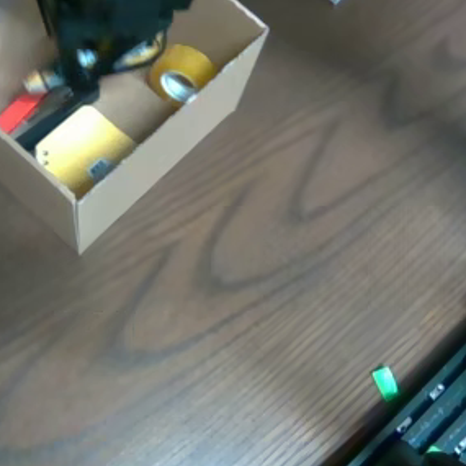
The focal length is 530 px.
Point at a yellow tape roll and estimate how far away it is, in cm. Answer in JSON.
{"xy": [182, 72], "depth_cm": 41.3}
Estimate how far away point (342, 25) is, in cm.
50.4
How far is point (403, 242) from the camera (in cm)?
45.0
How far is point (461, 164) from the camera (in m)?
0.48
